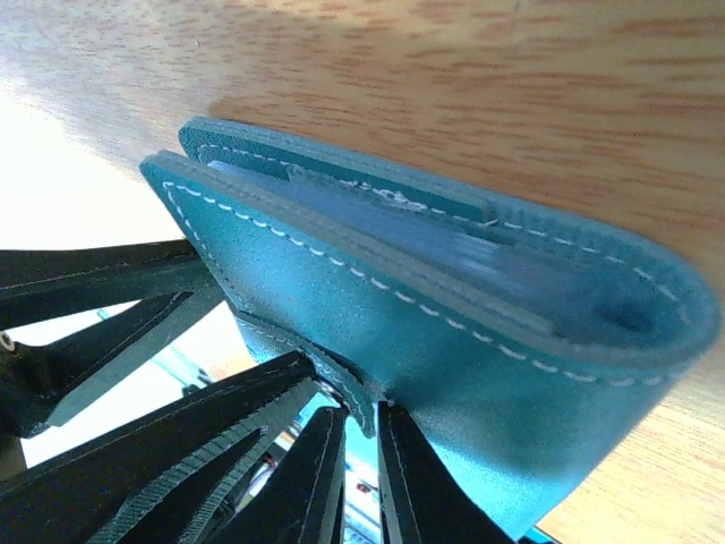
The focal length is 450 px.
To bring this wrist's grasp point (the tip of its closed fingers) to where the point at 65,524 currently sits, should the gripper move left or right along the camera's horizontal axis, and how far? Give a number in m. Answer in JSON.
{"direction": "left", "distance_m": 0.042}

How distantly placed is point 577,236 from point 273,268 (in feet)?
0.136

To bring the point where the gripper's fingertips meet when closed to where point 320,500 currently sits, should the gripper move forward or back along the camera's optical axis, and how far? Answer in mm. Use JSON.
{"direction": "back", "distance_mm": 35}

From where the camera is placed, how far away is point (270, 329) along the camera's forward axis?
0.304ft

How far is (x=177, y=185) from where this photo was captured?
0.063m

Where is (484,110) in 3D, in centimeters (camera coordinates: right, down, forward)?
(1.3, -1.6, 4.6)

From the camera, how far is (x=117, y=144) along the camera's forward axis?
0.376 ft

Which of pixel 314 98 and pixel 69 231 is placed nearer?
pixel 314 98

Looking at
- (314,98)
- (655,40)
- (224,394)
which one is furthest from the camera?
(224,394)

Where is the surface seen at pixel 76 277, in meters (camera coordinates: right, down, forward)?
(-0.058, 0.002, 0.090)

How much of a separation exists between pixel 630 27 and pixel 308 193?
1.66 inches

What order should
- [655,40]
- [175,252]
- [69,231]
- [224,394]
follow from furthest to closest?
[69,231] → [175,252] → [224,394] → [655,40]

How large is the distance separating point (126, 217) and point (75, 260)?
0.079 metres

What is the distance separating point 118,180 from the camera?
137 mm

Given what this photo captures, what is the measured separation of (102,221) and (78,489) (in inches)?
6.22

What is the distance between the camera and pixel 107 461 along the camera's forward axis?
6.8 centimetres

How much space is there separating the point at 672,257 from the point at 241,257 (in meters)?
0.057

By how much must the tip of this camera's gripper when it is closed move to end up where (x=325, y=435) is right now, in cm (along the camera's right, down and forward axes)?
(-0.6, -0.5, -1.9)

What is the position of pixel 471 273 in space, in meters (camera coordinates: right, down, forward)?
(0.013, 0.001, 0.051)

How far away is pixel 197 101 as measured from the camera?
0.253ft

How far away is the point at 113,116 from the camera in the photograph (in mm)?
103

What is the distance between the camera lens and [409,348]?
2.34 inches

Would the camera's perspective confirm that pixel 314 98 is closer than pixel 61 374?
Yes

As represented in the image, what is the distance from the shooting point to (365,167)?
60mm

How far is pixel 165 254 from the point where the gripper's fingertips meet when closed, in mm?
58

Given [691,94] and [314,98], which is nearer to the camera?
[691,94]

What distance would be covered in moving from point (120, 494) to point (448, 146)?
0.068 m
